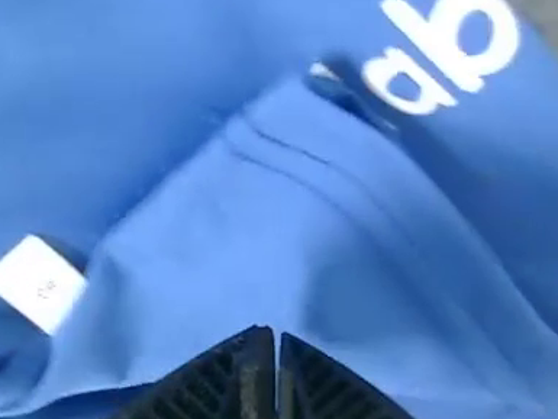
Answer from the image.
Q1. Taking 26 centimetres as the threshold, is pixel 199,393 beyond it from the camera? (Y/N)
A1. N.

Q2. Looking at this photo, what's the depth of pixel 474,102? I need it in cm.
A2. I'd say 11.1 centimetres.

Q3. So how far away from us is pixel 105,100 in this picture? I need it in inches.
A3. Depth: 4.7 inches.

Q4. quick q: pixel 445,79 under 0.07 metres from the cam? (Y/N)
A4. N.

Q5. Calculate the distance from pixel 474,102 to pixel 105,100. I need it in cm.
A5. It comes to 6.5 centimetres.

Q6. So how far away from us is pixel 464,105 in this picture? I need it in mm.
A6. I'd say 112 millimetres.

